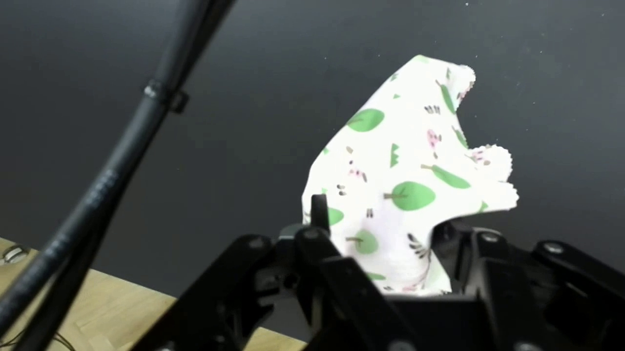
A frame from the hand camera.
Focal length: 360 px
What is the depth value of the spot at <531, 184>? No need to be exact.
Approx. 45 centimeters.
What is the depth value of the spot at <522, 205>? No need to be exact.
Approx. 45 centimeters.
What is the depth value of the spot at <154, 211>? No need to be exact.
Approx. 52 centimeters.
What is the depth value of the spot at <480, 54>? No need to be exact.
Approx. 42 centimeters.
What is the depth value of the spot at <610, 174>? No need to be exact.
Approx. 43 centimeters.
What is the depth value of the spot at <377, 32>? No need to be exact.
Approx. 43 centimeters.
